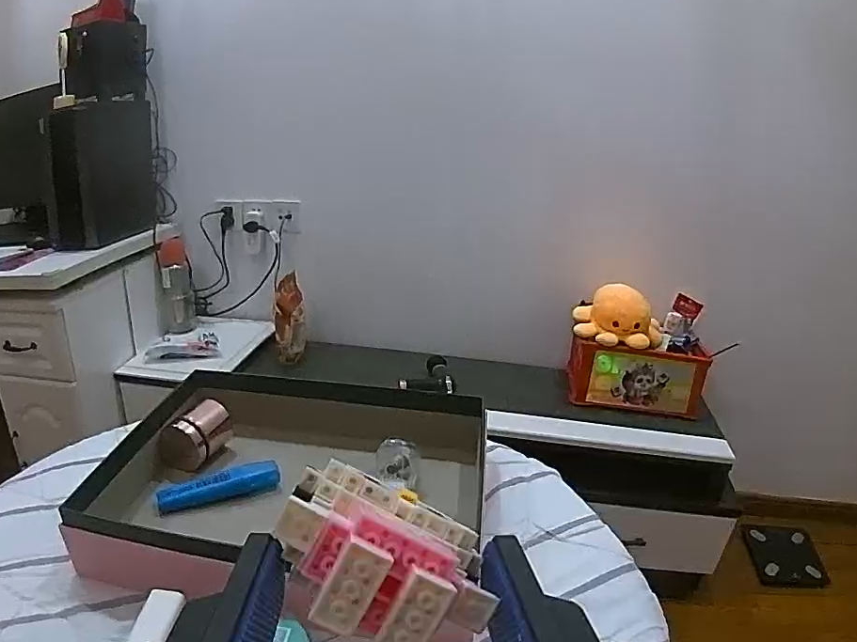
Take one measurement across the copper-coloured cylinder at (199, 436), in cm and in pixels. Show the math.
True size ≈ 7.6 cm
Opposite edges: (160, 464), (229, 416)
Apparent size = √((229 - 160)² + (464 - 416)²) = 84 px
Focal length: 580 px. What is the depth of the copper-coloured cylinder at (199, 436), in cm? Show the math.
Distance from the camera = focal length × true size / apparent size = 580 × 7.6 / 84 = 52.5 cm
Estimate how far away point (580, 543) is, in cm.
42.0
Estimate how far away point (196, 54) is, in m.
1.319
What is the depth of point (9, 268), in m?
1.169
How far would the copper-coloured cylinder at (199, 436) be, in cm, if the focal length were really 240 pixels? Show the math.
Distance from the camera = focal length × true size / apparent size = 240 × 7.6 / 84 = 21.7 cm
